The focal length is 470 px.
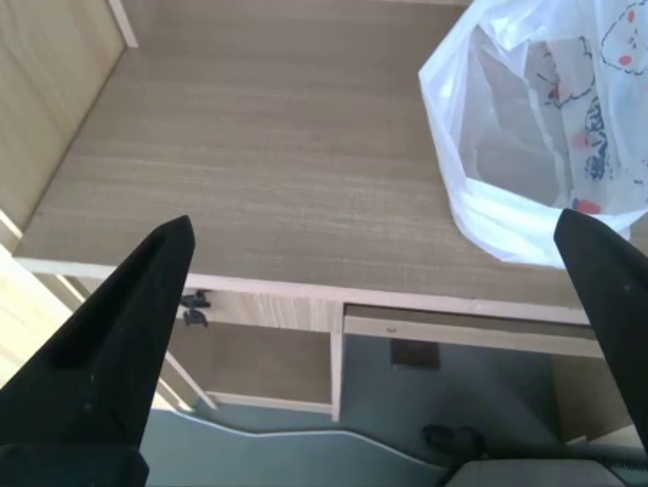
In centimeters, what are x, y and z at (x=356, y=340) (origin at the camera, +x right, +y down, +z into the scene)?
(7.7, 22.8, 111.8)

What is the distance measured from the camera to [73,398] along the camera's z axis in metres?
0.074

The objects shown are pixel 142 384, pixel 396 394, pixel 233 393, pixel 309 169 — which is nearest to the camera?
pixel 142 384

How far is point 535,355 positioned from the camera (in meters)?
1.092

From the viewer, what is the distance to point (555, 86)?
0.547m

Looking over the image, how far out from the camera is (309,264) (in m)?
0.429

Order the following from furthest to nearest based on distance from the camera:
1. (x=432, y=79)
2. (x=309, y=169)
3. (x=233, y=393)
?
(x=233, y=393)
(x=309, y=169)
(x=432, y=79)

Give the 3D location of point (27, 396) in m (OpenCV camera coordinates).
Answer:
(-0.046, 0.024, 0.073)

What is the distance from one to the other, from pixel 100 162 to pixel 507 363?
37.41 inches

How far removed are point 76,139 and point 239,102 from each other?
7.09 inches

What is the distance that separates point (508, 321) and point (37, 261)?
46.5 centimetres

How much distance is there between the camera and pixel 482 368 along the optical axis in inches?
42.47

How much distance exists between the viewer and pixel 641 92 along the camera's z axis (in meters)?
0.431

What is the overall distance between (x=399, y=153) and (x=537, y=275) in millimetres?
184

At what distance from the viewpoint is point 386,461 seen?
3.218ft

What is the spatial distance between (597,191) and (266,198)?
31.6 cm

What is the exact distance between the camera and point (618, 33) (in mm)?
467

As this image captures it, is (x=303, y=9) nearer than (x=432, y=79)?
No

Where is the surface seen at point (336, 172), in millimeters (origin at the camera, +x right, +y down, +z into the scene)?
(13, -72, 490)

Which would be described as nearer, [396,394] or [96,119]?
[96,119]

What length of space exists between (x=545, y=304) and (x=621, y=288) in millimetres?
339

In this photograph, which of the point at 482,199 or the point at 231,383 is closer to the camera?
the point at 482,199

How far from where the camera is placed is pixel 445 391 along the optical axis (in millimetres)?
1054
